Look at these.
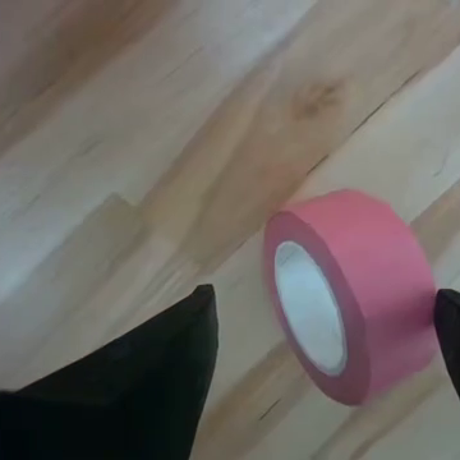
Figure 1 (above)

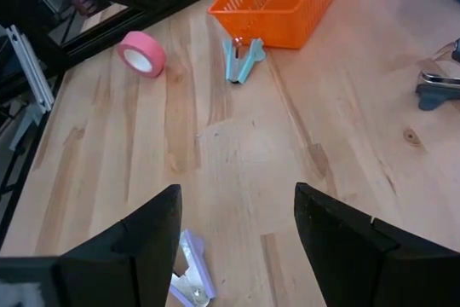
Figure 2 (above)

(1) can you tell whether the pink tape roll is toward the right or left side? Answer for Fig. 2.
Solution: left
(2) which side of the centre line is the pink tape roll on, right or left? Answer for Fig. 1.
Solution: right
